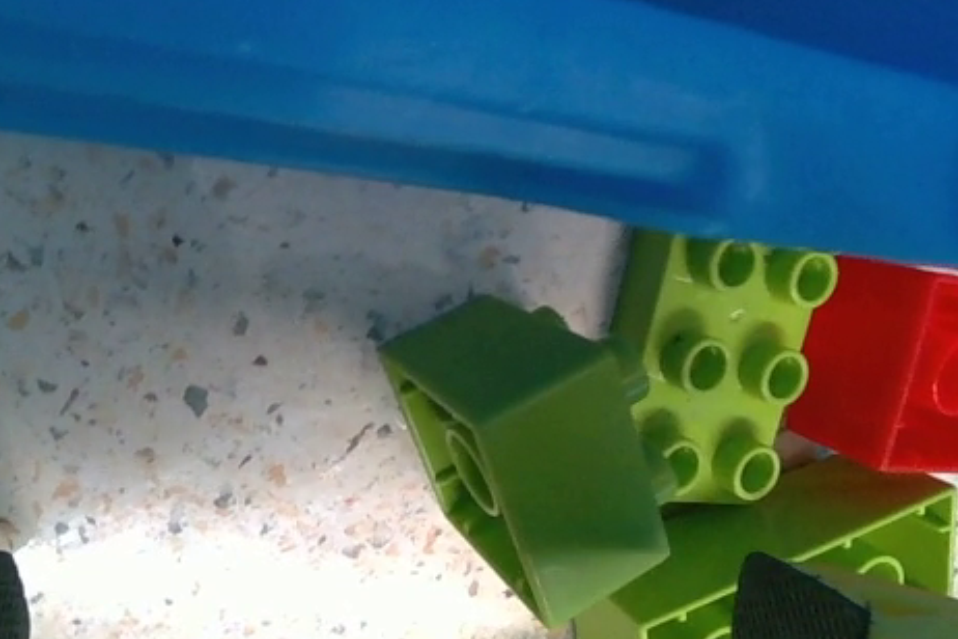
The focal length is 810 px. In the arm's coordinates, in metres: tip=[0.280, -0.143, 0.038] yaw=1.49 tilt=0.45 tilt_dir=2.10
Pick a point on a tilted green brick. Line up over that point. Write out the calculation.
Tilted green brick: at (536, 453)
Where the gripper would land: (310, 497)
Offset right in the image ≈ 0.019 m
Offset up in the image ≈ 0.018 m
Image right, in the arm's axes = (cos(yaw), sin(yaw)) = (cos(1.49), sin(1.49)) = (0.081, 0.997)
Image up, in the arm's axes = (-sin(yaw), cos(yaw)) = (-0.997, 0.081)
Move = offset right · image right + offset up · image up = 0.019 · (0.081, 0.997) + 0.018 · (-0.997, 0.081) = (-0.016, 0.020) m
New position = tip + move = (0.280, -0.143) + (-0.016, 0.020) = (0.264, -0.123) m
Distance to move = √((-0.016)² + 0.020²) = 0.026 m
Already lined up (within 0.02 m)? 0.026 ≥ 0.02, so no
